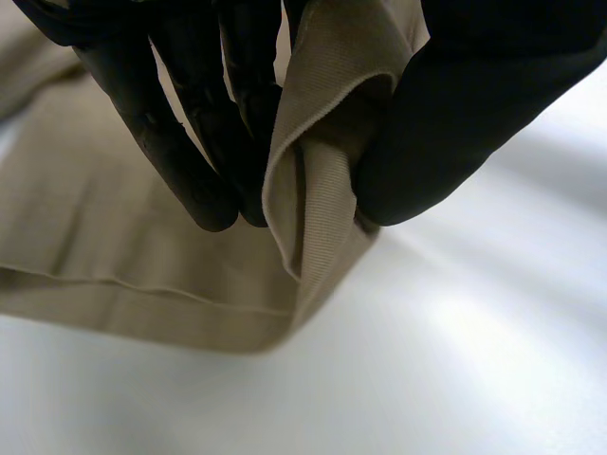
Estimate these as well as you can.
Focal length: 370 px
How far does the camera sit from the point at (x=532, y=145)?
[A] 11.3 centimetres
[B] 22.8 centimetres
B
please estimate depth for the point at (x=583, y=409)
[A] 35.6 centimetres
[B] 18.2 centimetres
B
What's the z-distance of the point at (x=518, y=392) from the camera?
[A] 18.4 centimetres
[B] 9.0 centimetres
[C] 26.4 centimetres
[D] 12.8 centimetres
A
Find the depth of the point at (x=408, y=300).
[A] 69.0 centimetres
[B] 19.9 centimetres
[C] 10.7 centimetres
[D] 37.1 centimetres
B
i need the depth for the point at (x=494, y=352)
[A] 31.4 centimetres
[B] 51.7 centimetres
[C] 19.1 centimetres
C
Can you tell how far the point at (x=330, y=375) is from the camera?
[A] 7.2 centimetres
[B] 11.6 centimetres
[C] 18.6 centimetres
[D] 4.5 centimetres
C
